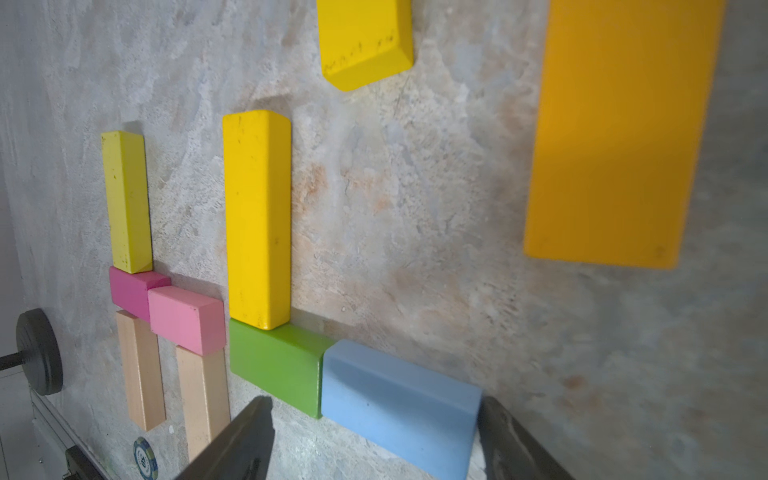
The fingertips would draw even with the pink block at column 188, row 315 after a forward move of 6.6 cm.
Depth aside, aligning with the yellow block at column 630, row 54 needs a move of 5.8 cm right and 9.8 cm up.
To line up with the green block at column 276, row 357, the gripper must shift left.
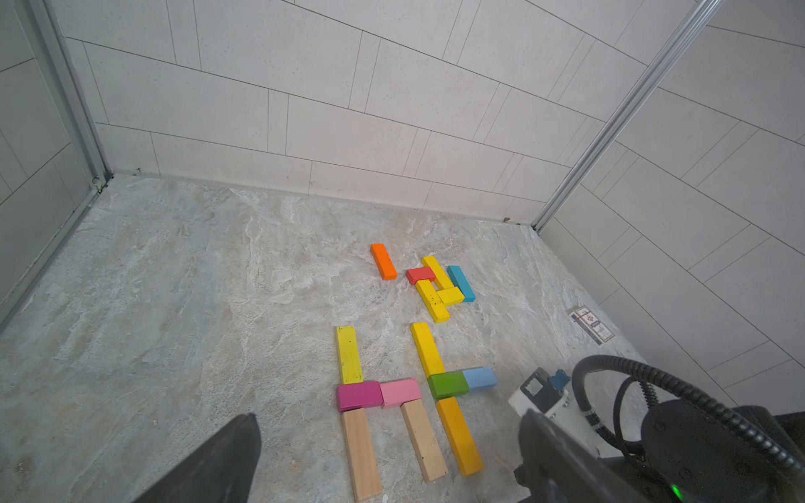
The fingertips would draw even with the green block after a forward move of 24.1 cm.
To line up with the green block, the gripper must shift right.
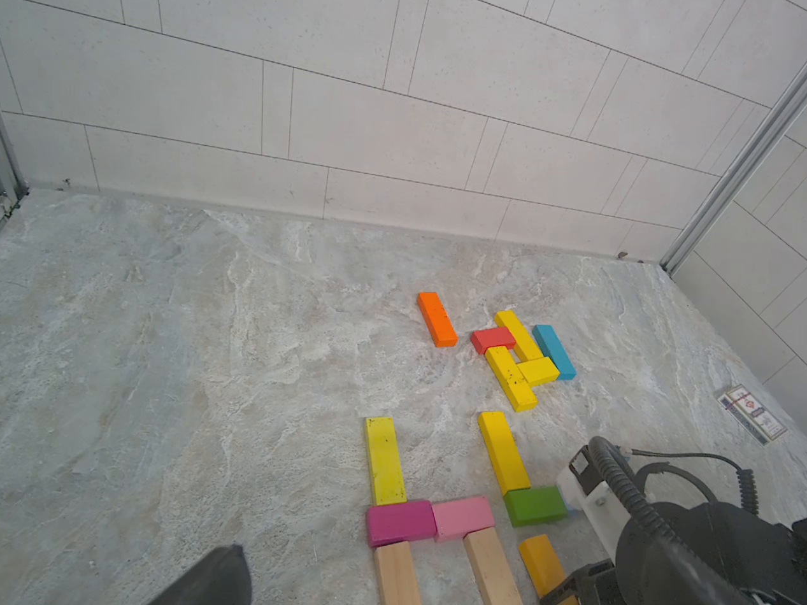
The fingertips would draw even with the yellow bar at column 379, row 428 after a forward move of 27.5 cm.
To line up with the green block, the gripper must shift right.
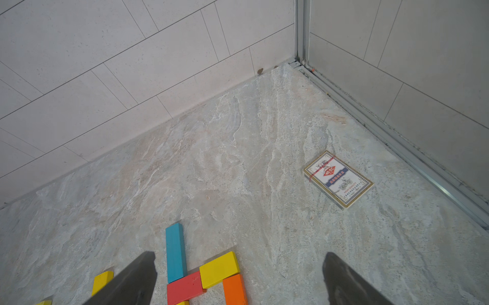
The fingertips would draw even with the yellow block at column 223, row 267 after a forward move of 11.1 cm.
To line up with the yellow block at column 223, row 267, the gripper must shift left.
